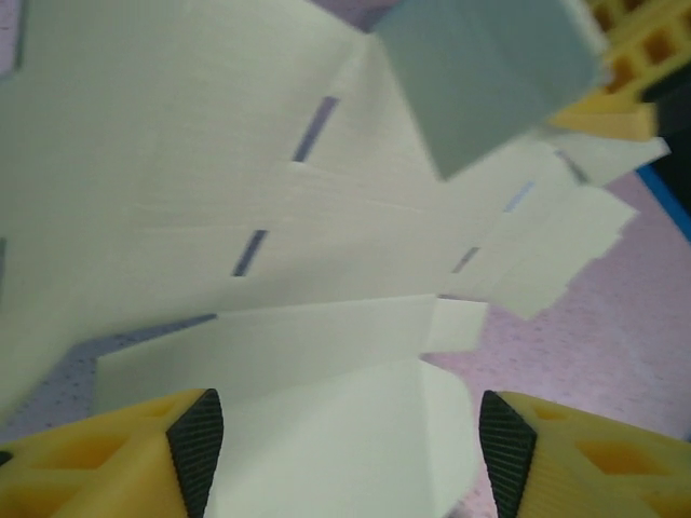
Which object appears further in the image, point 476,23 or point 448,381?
point 448,381

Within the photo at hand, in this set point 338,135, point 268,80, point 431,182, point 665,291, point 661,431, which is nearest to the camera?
point 268,80

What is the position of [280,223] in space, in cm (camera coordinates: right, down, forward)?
(-2.1, -1.1, 13.6)

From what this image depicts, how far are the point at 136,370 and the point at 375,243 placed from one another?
99 mm

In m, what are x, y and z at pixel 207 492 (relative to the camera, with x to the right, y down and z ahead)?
(-0.031, 0.053, 0.094)

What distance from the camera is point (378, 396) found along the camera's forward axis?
0.234 meters

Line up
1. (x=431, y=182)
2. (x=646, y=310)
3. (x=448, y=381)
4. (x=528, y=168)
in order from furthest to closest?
(x=646, y=310), (x=448, y=381), (x=528, y=168), (x=431, y=182)

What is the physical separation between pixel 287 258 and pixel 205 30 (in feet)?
0.268

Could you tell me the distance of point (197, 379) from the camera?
15.1cm

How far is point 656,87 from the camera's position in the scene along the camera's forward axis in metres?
0.124

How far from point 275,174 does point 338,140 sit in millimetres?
21

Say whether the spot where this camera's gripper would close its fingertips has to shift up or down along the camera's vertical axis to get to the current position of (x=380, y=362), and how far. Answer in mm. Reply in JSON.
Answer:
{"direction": "down", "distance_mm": 24}

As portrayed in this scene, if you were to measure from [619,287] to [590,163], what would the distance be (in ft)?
0.965

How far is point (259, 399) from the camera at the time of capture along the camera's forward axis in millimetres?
182

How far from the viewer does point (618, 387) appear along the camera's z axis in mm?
376

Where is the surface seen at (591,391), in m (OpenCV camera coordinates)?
(0.214, 0.115, 0.362)

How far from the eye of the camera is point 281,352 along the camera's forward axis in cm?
17.9

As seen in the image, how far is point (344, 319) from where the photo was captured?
0.201 meters

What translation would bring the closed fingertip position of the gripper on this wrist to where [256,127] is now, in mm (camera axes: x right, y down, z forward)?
(-23, -67, 11)

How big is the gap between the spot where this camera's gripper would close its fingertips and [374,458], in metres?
0.159

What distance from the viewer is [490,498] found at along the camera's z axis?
0.928ft

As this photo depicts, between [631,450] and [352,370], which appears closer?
[631,450]

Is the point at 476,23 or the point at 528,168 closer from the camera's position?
the point at 476,23

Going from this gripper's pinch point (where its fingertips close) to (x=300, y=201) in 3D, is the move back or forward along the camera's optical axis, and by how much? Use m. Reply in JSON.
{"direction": "forward", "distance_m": 0.040}

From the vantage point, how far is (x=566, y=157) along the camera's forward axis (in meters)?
0.208

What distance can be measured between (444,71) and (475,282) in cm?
19.2

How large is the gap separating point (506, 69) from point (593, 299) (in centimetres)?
40.8
